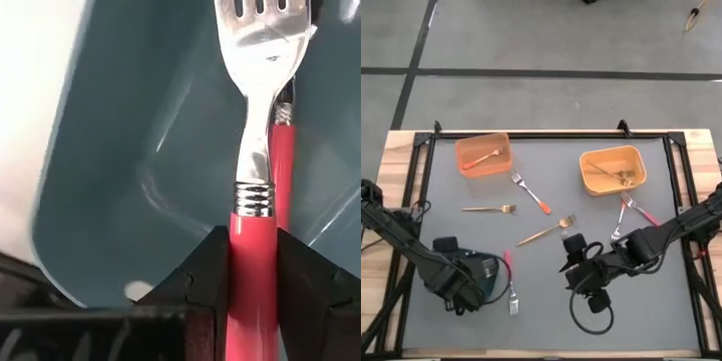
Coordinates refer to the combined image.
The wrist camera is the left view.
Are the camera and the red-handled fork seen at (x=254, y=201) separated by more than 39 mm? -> yes
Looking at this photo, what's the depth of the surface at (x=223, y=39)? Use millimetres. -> About 88 mm.
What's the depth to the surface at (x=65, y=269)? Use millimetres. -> 155 mm.
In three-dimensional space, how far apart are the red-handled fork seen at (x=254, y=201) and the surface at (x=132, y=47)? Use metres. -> Around 0.077 m, point to point.
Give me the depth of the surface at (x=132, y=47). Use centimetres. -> Somewhere near 12.4 cm.
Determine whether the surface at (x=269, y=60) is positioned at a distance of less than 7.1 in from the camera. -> yes
